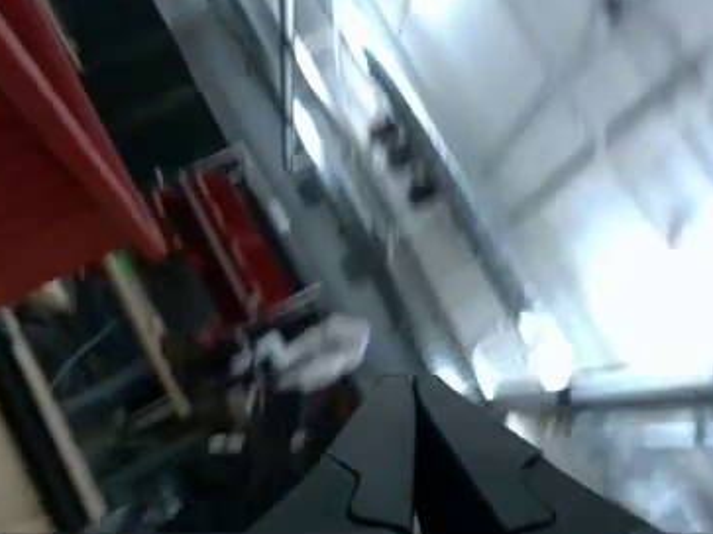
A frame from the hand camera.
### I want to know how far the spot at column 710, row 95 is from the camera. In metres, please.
Roughly 2.64 m.

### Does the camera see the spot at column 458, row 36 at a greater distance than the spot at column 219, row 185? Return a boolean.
False

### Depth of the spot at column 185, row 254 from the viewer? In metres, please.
Roughly 4.51 m.

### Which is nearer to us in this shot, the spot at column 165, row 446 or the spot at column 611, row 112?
The spot at column 165, row 446.

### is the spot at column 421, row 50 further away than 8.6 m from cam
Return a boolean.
False

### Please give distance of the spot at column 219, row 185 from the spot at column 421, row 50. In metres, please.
Roughly 1.74 m.

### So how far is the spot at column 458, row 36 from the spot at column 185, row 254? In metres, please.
Roughly 2.33 m.

